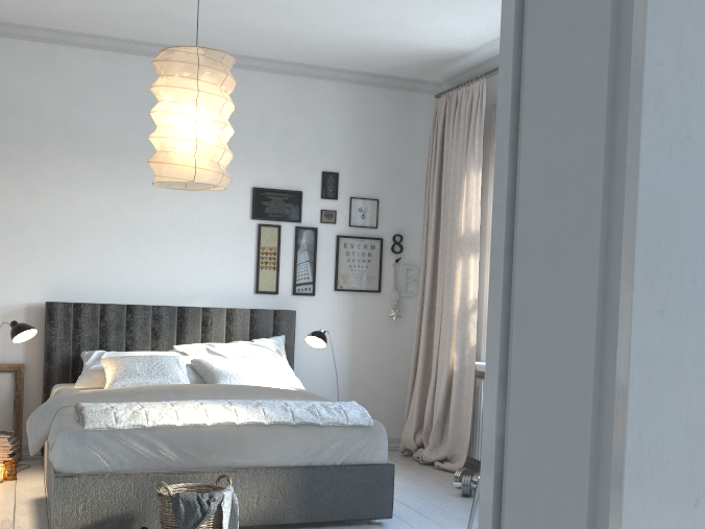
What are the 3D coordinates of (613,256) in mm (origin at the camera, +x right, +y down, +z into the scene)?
(330, -11, 1155)

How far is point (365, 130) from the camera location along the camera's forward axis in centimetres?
702

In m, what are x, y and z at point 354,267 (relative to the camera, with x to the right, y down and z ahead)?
(0.01, 0.03, 6.96)

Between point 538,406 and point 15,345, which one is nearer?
point 538,406

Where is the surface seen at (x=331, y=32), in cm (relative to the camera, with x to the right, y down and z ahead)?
(-13, -145, 593)

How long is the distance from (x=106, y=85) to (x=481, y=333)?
3.07 m

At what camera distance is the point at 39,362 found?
6234 millimetres

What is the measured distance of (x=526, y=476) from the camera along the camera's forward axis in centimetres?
130

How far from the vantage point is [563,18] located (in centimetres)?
128

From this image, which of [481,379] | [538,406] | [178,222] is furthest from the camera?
[178,222]

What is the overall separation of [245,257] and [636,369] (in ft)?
18.8

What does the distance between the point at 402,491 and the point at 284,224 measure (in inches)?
88.3

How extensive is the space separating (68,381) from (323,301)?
188 centimetres

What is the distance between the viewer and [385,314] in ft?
23.1

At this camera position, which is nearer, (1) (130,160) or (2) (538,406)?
(2) (538,406)

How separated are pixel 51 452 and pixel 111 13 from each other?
9.25ft

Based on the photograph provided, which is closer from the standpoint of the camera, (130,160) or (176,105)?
(176,105)

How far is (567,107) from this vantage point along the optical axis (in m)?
1.25

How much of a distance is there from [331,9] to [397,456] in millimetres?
3188

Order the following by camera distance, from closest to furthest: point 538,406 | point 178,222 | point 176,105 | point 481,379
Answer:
point 538,406 < point 176,105 < point 481,379 < point 178,222

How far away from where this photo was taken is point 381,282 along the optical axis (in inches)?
276

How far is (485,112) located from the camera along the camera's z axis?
21.6ft

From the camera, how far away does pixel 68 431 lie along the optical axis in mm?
4221
